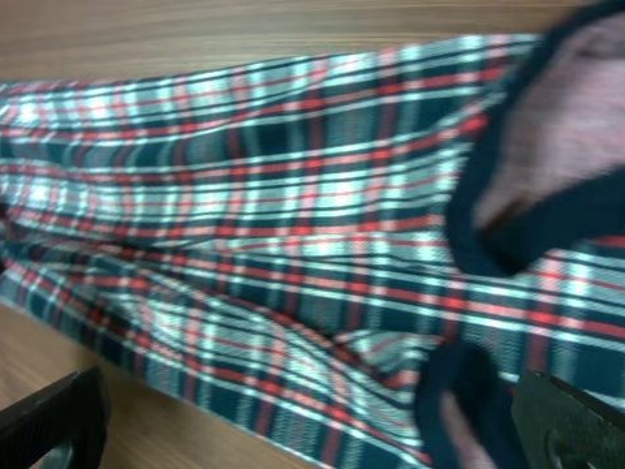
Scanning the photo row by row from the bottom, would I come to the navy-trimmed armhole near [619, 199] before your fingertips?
No.
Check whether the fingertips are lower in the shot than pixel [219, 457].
No.
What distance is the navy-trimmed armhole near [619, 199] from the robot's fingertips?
Roughly 13.8 centimeters.
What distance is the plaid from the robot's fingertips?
Roughly 18.1 centimeters.
